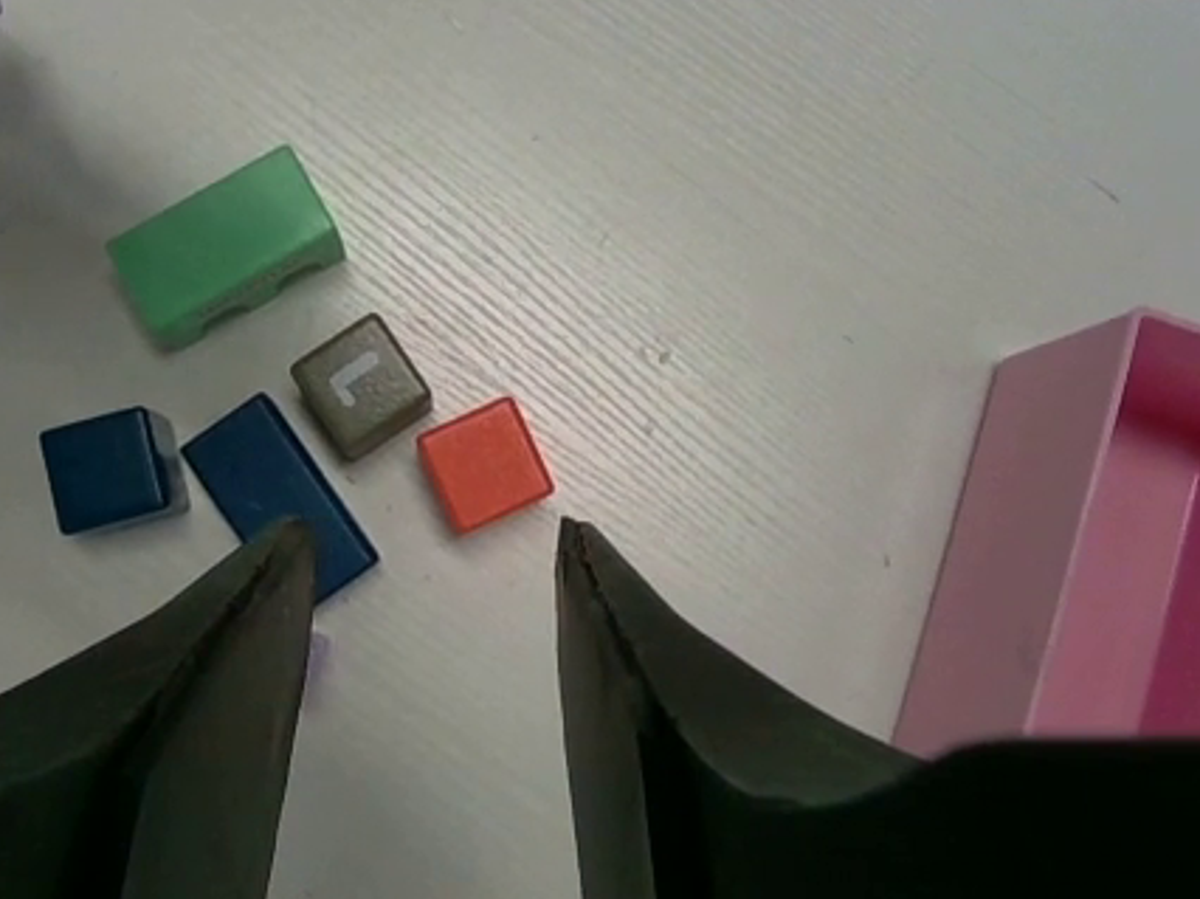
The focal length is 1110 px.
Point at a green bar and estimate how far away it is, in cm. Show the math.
Location: (207, 260)
Endpoints: (130, 302), (318, 199)
Size in pixels = √((318 - 130)² + (302 - 199)²) = 214 px
Physical size ≈ 5.9 cm
Depth = focal length · physical size / size in pixels = 1110 · 5.9 / 214 = 30.6 cm
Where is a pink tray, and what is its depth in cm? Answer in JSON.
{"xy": [1159, 562], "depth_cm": 33.4}
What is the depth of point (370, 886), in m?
0.318
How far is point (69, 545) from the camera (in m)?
0.326
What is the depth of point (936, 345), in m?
0.342
